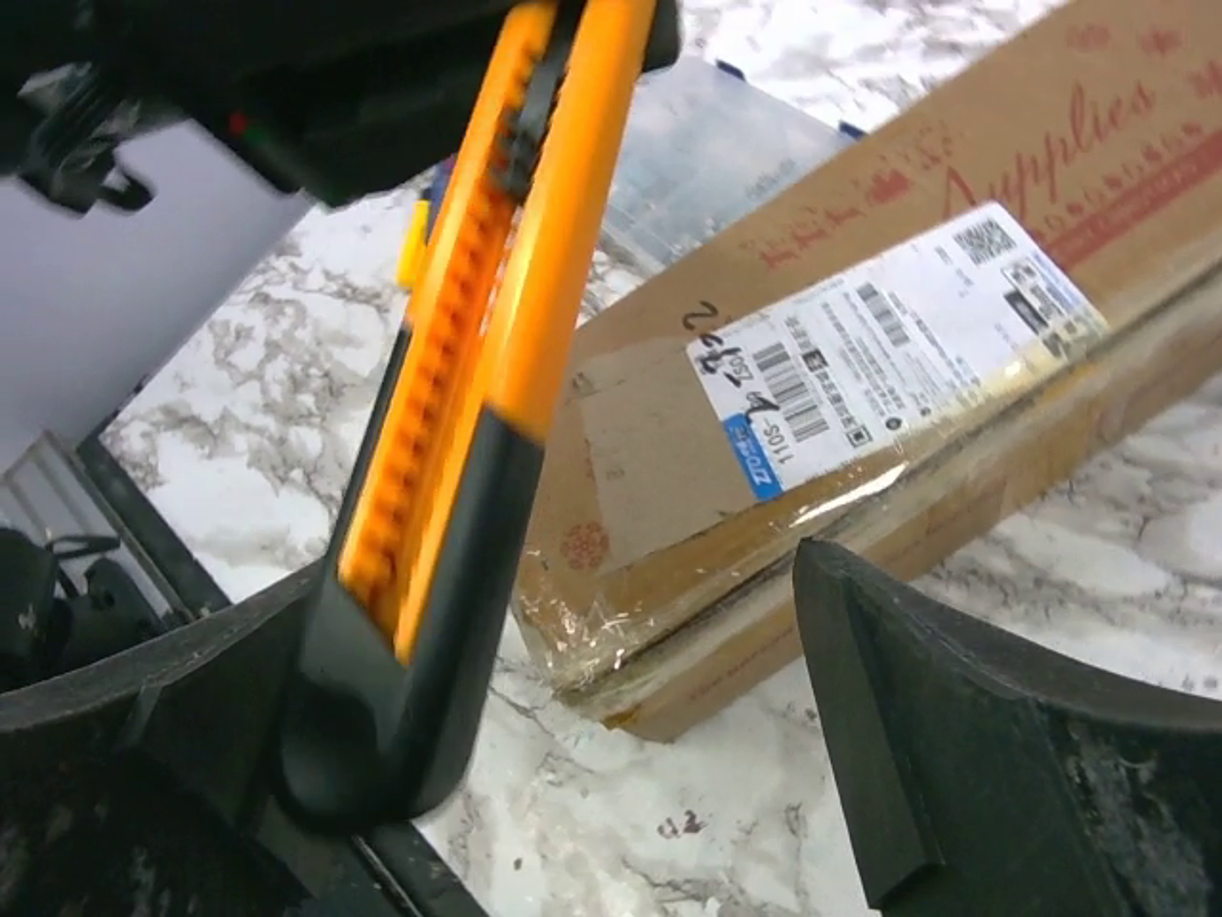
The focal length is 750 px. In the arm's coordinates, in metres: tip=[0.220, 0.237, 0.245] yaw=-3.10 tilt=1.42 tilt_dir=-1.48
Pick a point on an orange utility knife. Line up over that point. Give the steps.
Orange utility knife: pixel (405, 616)
Going straight down, the gripper lands at: (587, 562)
Error right in the image ≈ -0.003 m
Error up in the image ≈ -0.029 m
Image right, in the arm's axes = (cos(yaw), sin(yaw)) = (cos(-3.10), sin(-3.10)) = (-0.999, -0.042)
Image up, in the arm's axes = (-sin(yaw), cos(yaw)) = (0.042, -0.999)
Move = error right × image right + error up × image up = -0.003 × (-0.999, -0.042) + (-0.029) × (0.042, -0.999) = (0.002, 0.029) m
Goal = tip + move = (0.220, 0.237) + (0.002, 0.029) = (0.222, 0.266) m
Length of the move = √(0.002² + 0.029²) = 0.029 m
Already lined up (within 0.02 m)? 0.029 ≥ 0.02, so no
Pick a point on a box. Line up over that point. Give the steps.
Box: pixel (652, 606)
Going straight down, the gripper lands at: (587, 562)
Error right in the image ≈ -0.019 m, after correcting for the viewing angle (in raw pixels, the point is right of the landing spot)
Error up in the image ≈ 0.030 m, after correcting for the viewing angle (in raw pixels, the point is below the landing spot)
Image right, in the arm's axes = (cos(yaw), sin(yaw)) = (cos(-3.10), sin(-3.10)) = (-0.999, -0.042)
Image up, in the arm's axes = (-sin(yaw), cos(yaw)) = (0.042, -0.999)
Move = error right × image right + error up × image up = -0.019 × (-0.999, -0.042) + 0.030 × (0.042, -0.999) = (0.020, -0.029) m
Goal = tip + move = (0.220, 0.237) + (0.020, -0.029) = (0.240, 0.208) m
Length of the move = √(0.020² + (-0.029)²) = 0.035 m
Already lined up (within 0.02 m)? 0.035 ≥ 0.02, so no
